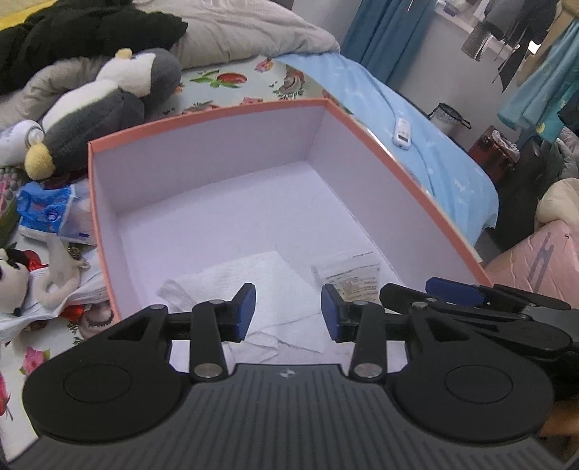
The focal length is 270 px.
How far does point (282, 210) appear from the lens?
366 mm

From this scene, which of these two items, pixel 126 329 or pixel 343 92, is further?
pixel 343 92

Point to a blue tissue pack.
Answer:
(47,213)

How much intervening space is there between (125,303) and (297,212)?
0.824 feet

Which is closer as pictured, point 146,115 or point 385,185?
point 385,185

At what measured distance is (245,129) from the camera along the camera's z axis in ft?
1.042

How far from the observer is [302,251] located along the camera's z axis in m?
0.337

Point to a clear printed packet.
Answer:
[355,278]

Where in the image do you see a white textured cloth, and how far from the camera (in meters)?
(279,286), 0.295 meters

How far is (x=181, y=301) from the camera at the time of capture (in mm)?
259

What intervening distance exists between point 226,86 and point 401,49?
78.12 inches

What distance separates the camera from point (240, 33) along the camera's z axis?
0.576 meters

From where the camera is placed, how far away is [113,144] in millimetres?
220

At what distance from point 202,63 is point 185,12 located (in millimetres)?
260

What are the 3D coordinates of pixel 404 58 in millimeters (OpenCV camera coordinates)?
(971, -1418, 1802)

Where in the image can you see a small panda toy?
(15,275)

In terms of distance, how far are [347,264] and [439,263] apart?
4.64 inches

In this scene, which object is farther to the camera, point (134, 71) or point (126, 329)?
point (134, 71)

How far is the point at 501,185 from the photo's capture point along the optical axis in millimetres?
1265

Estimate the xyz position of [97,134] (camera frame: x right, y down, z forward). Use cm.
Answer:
(-24.6, -11.9, 26.9)

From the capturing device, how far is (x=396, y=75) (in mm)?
1941
